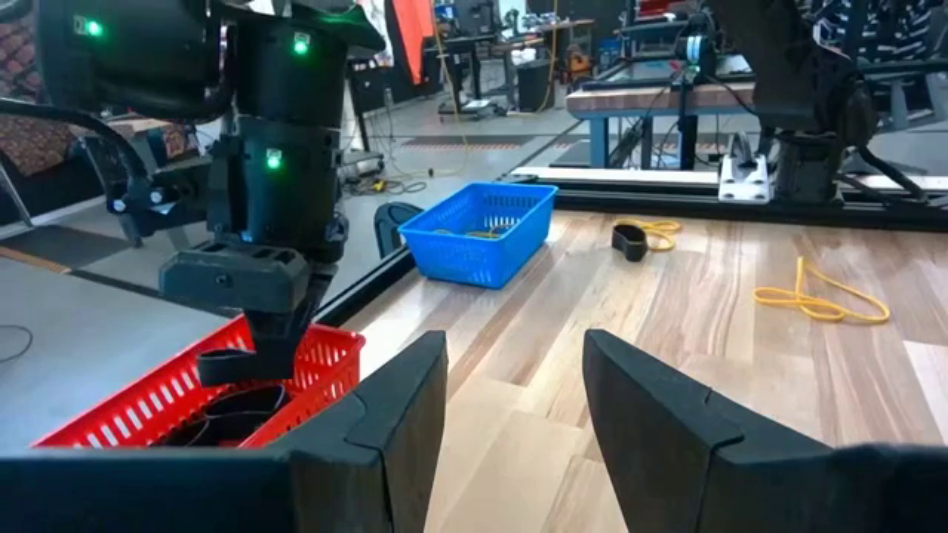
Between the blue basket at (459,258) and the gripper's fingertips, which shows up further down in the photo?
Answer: The gripper's fingertips are further down in the photo.
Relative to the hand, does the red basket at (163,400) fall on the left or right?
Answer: To reach the red basket at (163,400), the hand has to go left.
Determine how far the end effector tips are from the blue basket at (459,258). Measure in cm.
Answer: From the end effector fingertips to the blue basket at (459,258) it is 33.5 centimetres.
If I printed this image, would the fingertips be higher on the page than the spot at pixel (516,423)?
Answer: Yes.
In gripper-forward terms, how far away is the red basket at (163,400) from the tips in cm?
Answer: Moving straight along its axis, the tool tip reaches the level of the red basket at (163,400) after 15.2 centimetres.
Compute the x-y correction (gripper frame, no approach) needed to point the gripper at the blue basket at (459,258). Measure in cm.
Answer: In the end effector's frame, pointing the fingers straight at the blue basket at (459,258) calls for a shift of 2.7 centimetres to the left and 8.5 centimetres down.
